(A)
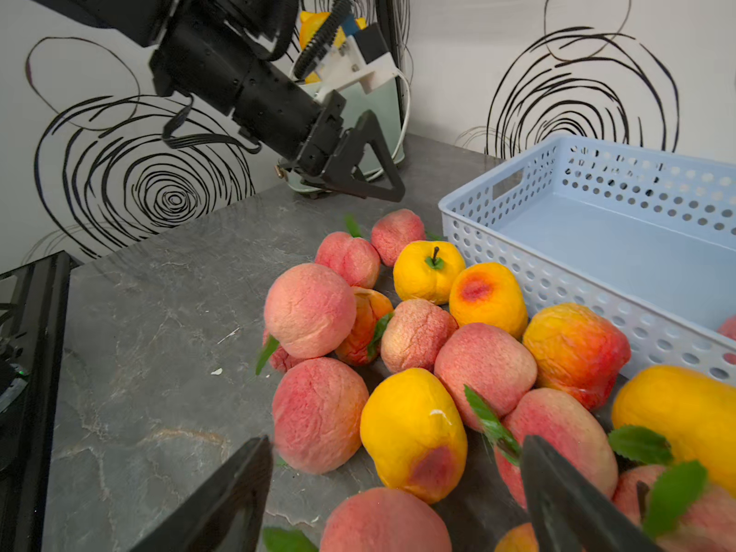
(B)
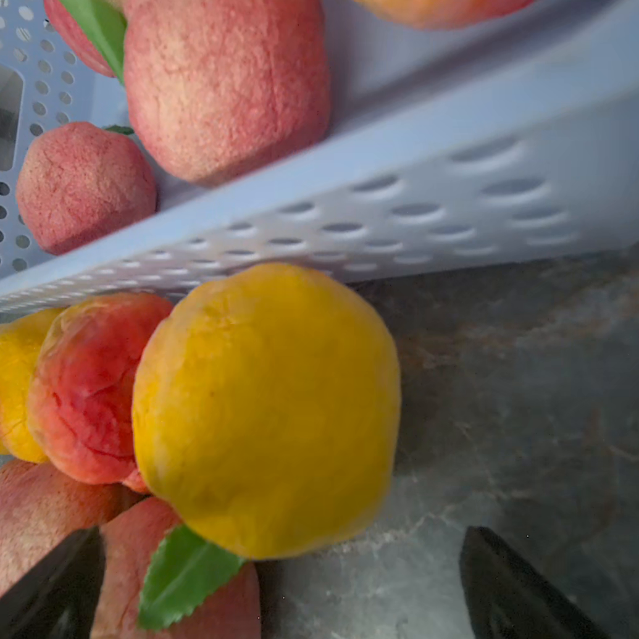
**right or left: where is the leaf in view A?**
right

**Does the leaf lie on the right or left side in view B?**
left

